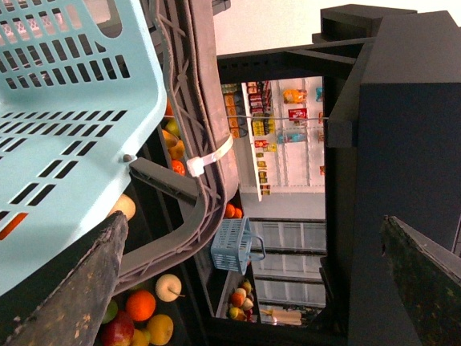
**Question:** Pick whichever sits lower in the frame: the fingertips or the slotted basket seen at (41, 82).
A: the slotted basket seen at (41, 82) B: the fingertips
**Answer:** B

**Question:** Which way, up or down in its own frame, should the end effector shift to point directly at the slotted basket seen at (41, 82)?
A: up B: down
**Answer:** B

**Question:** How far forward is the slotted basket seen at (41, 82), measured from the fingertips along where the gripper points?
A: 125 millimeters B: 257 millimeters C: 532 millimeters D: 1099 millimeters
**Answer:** B

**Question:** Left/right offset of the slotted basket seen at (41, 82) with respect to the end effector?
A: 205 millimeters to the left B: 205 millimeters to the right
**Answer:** A

